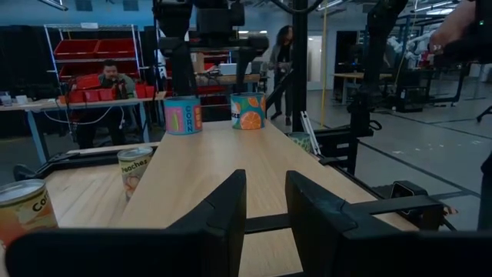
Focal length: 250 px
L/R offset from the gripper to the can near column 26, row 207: 0.324m to the left.
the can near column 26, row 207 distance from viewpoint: 0.349m.
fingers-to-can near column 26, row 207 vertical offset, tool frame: 0.152m down.
